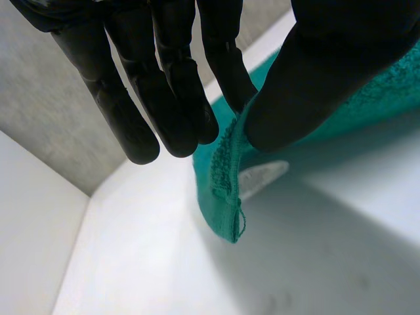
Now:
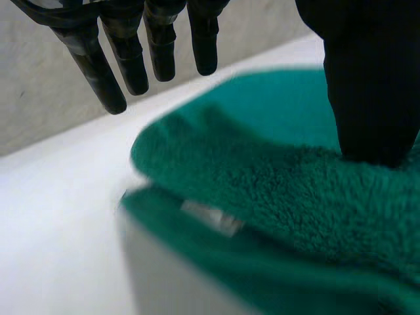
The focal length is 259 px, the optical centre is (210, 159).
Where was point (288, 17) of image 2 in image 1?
out of view
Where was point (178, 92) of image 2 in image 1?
[283, 24]
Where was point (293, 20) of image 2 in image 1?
out of view
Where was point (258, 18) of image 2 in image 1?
out of view
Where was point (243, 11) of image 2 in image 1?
out of view
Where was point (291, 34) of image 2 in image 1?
out of view
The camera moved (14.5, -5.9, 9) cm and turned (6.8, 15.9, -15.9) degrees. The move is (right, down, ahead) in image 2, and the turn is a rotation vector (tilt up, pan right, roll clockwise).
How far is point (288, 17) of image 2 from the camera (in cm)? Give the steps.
Same point in image 1: out of view, so can't triangulate
Depth by eye ≈ 71.5 cm
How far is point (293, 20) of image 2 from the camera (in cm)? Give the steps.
Same point in image 1: out of view, so can't triangulate
Depth by eye ≈ 72.5 cm
